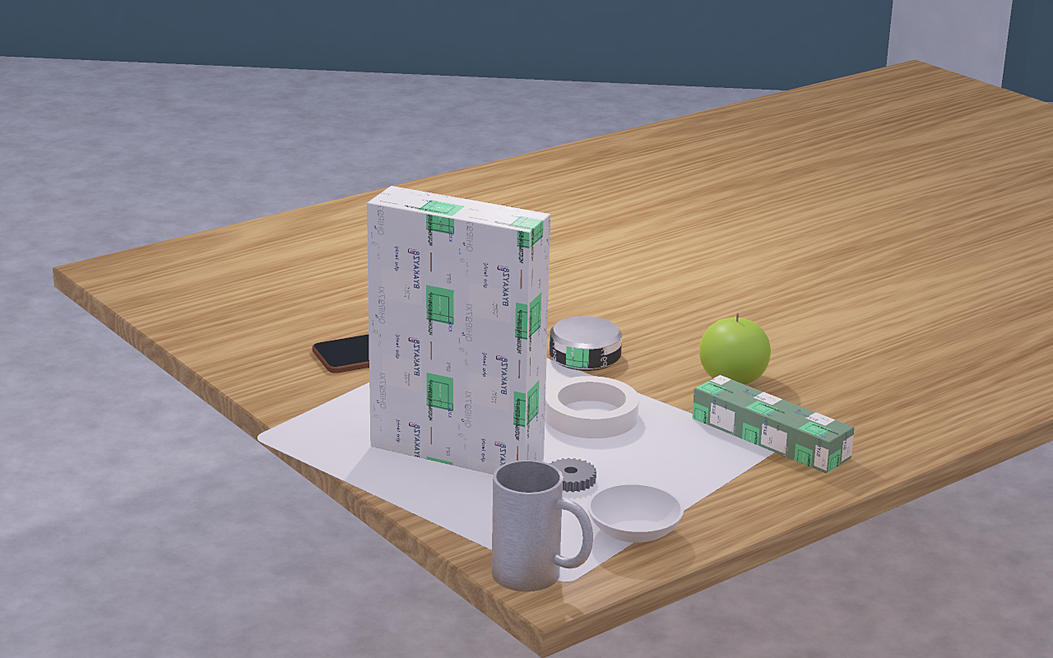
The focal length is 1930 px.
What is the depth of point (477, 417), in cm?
200.6
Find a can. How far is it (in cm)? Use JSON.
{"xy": [585, 343], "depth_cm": 224.1}
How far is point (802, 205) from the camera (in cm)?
275.5
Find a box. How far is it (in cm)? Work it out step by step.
Position in the image: (457, 328)
Edges: (451, 464), (459, 198)
Size in pixels = √((459 - 451)² + (464 - 198)²) = 266 px
Real size ≈ 28.8 cm
Depth = focal length × real size / size in pixels = 1930 × 28.8 / 266 = 209.0 cm
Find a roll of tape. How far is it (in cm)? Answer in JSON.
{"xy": [591, 421], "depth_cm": 209.5}
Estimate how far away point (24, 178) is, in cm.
451.9
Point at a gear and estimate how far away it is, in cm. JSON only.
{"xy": [576, 474], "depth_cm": 200.8}
